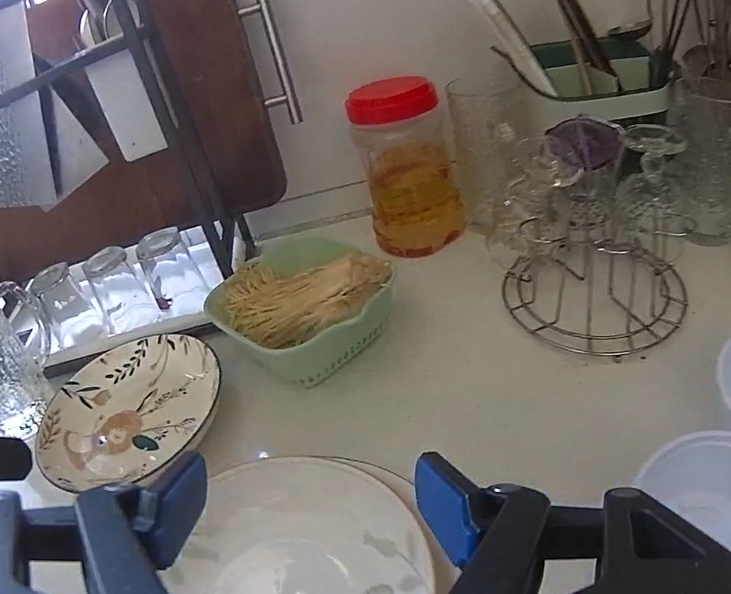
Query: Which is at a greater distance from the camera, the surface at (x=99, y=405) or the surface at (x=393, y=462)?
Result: surface at (x=99, y=405)
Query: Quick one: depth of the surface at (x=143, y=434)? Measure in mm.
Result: 416
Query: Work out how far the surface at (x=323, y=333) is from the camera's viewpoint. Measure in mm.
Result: 390
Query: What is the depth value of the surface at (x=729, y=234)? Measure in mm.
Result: 460
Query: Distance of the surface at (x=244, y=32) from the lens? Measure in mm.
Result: 485
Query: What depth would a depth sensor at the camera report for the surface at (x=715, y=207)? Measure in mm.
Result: 449
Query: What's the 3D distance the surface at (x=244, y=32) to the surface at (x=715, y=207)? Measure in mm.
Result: 487
